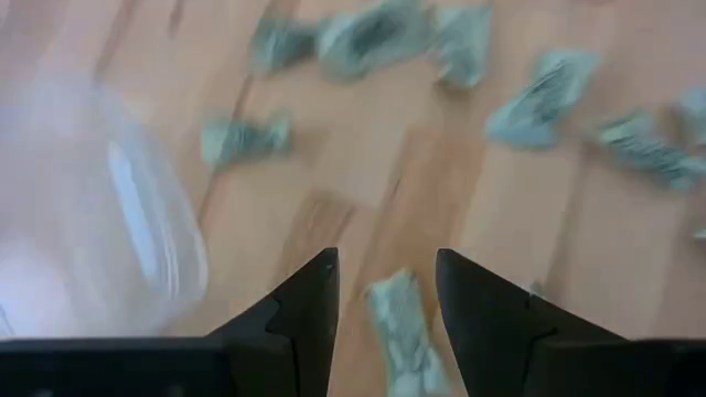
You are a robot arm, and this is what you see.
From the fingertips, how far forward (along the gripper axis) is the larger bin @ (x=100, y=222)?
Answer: 104 mm
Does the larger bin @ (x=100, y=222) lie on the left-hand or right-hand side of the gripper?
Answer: Left
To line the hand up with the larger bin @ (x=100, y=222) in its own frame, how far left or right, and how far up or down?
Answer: Left by 168 mm, down by 31 mm
